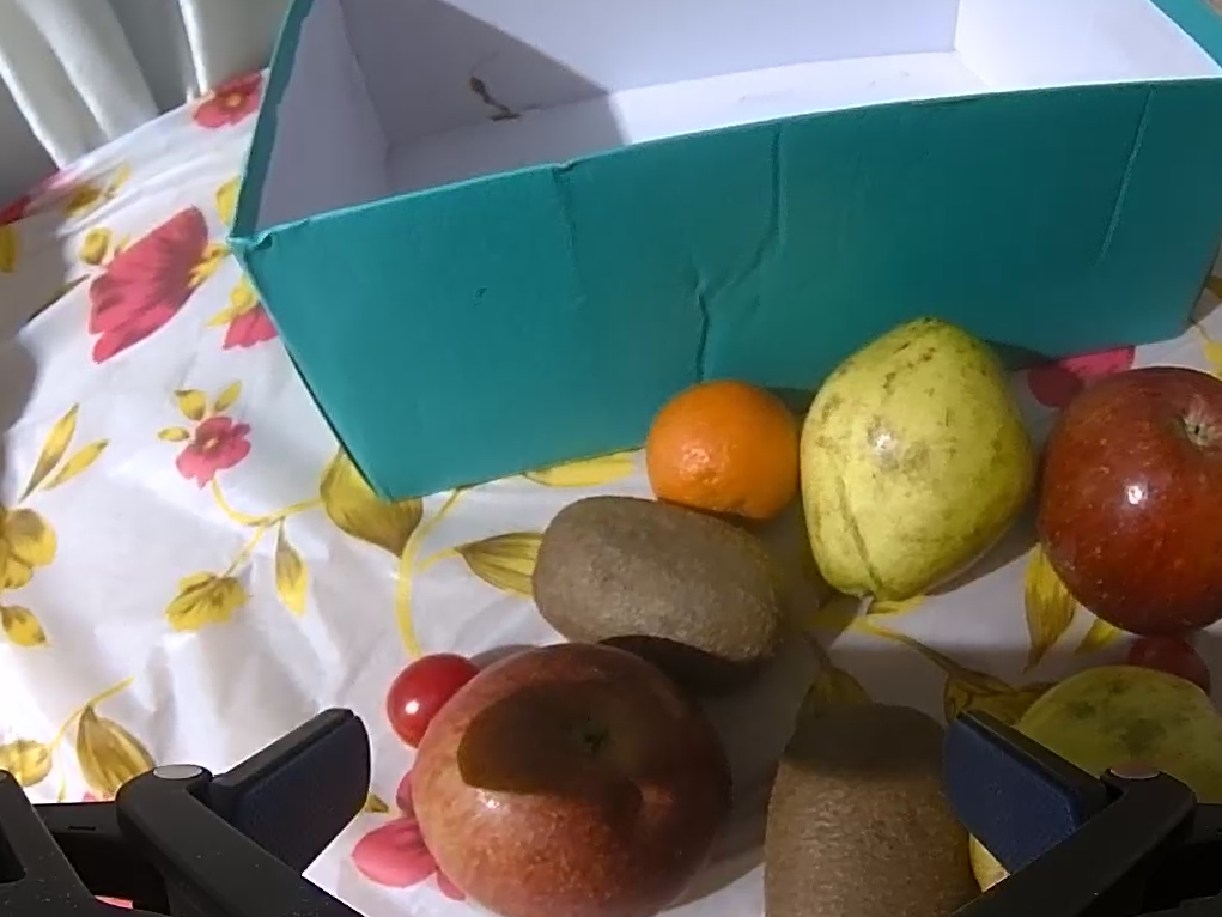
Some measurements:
Input: Return the name of the smaller real object: the yellow-green pear located at (919, 463) or the big teal box located at (712, 193).
Output: yellow-green pear
Input: The red apple located at (566, 783) doesn't move, so does the floral cloth located at (41, 512) have to travel farther from the camera or closer to the camera to get to it?
Output: closer
Input: To drag the red apple located at (566, 783) across to the floral cloth located at (41, 512), does it go up or down in the image?
Output: up
